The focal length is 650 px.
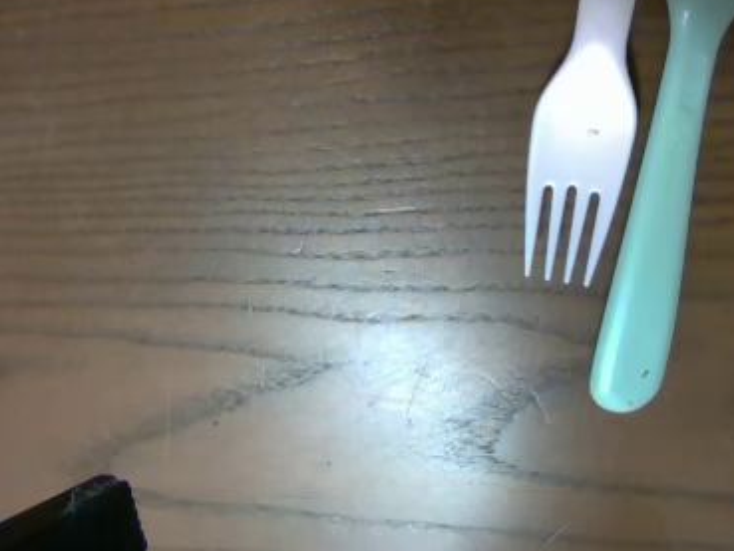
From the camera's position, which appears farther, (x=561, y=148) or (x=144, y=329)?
(x=144, y=329)

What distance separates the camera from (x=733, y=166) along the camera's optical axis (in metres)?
0.16

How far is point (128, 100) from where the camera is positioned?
18.4cm

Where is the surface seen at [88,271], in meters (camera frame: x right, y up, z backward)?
(-0.084, 0.001, -0.207)

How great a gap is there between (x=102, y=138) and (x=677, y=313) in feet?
0.55

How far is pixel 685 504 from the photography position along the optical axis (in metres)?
0.19

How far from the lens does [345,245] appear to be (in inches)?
7.33

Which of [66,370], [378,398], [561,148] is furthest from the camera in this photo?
[66,370]

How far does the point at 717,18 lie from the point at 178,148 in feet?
0.46

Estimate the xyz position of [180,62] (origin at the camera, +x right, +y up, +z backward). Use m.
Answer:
(-0.048, 0.056, -0.177)

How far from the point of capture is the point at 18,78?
0.19 m

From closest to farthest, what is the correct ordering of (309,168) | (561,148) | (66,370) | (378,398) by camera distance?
(561,148), (309,168), (378,398), (66,370)

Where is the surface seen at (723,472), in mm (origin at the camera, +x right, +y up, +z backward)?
(111, -61, -188)

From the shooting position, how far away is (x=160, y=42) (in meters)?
0.18

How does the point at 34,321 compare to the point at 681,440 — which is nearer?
the point at 681,440

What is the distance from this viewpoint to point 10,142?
19.6cm

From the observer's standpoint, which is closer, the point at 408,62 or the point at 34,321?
the point at 408,62

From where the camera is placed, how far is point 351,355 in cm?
19.9

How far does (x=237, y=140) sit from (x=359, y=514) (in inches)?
5.10

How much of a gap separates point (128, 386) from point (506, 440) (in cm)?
12.5

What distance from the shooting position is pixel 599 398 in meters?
0.18

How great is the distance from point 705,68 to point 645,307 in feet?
0.20
